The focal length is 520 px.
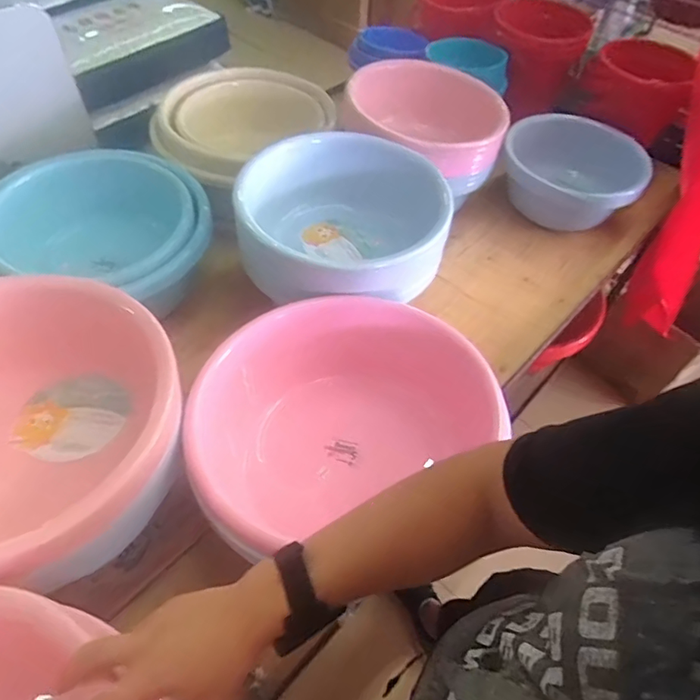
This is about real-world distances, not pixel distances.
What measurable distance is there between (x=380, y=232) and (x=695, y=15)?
1.061 metres

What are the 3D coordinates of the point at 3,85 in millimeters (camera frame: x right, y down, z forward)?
(-736, -562, 1099)

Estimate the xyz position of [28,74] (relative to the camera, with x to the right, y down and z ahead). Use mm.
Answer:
(-674, -577, 1085)

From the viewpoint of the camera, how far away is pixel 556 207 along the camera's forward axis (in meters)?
1.183

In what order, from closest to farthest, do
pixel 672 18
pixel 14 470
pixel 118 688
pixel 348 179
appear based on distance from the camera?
1. pixel 118 688
2. pixel 14 470
3. pixel 348 179
4. pixel 672 18

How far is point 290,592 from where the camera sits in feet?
1.328

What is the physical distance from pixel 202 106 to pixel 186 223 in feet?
1.316

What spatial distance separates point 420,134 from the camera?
4.250 feet

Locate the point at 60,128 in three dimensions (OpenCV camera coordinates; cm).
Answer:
(-65.7, -50.3, 117.4)

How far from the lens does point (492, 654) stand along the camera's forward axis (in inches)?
14.62

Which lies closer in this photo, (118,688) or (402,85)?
(118,688)

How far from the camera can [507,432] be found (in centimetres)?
65.4

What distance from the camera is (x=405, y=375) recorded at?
77.2 cm

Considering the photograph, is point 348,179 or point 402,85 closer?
point 348,179

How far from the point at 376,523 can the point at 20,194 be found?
0.857 meters

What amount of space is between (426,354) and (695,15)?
127.8cm

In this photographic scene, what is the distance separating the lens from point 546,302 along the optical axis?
42.30 inches

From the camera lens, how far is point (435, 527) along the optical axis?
0.392m

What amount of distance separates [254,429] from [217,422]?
0.186 feet

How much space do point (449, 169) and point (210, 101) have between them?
0.596m

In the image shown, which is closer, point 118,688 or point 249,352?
point 118,688

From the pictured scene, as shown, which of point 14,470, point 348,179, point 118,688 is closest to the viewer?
point 118,688

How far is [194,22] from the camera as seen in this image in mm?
2448
